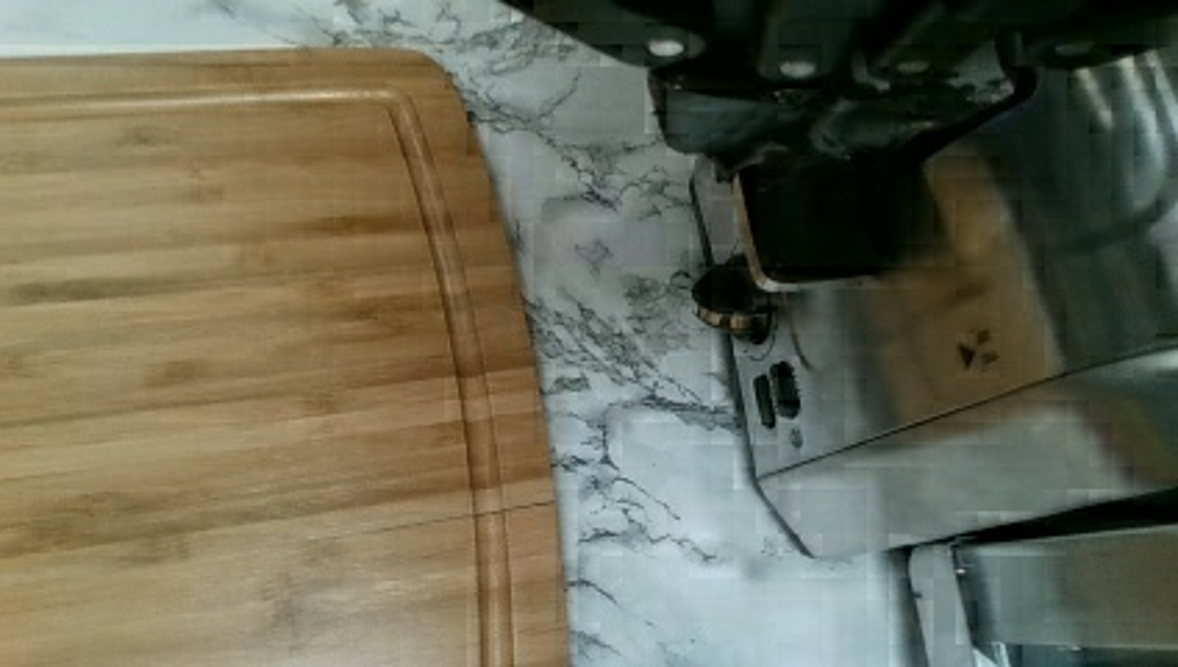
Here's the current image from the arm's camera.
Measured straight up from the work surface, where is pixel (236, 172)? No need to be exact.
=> ~0.02 meters
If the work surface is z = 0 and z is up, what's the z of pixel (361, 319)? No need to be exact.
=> ~0.02 meters
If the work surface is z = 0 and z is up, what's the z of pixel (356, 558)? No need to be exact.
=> ~0.02 meters
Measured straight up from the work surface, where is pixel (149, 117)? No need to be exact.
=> ~0.02 meters
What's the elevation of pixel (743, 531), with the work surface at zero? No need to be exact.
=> ~0.00 meters
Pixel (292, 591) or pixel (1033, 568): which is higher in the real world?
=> Pixel (1033, 568)
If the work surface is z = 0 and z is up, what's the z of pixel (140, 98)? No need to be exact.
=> ~0.02 meters
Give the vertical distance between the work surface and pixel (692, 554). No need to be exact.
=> ~0.00 meters
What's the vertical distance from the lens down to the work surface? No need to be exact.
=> ~0.29 meters
